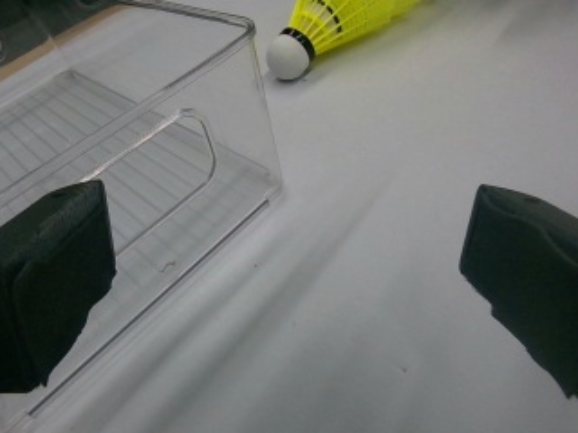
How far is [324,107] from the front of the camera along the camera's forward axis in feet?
0.757

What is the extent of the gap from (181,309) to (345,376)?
6.9 cm

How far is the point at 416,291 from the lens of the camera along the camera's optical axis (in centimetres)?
14.8

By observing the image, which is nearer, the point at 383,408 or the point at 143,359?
the point at 383,408

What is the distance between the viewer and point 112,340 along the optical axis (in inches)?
5.93

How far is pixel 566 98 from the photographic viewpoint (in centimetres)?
20.4

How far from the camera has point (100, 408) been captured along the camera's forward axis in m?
0.134

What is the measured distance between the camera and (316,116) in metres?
0.227

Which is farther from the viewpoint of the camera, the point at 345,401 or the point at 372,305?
the point at 372,305

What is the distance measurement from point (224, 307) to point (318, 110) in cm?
13.1

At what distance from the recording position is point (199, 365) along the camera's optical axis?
140 mm

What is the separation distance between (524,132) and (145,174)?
0.631ft

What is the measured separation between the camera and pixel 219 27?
0.142 metres

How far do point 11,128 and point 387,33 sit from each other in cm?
27.8

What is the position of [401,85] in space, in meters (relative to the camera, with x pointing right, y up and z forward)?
(0.065, 0.076, 0.233)

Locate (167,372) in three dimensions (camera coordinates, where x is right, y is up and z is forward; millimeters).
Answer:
(-45, -57, 140)

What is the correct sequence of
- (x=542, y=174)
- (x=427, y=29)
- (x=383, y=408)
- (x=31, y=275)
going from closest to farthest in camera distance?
1. (x=31, y=275)
2. (x=383, y=408)
3. (x=542, y=174)
4. (x=427, y=29)
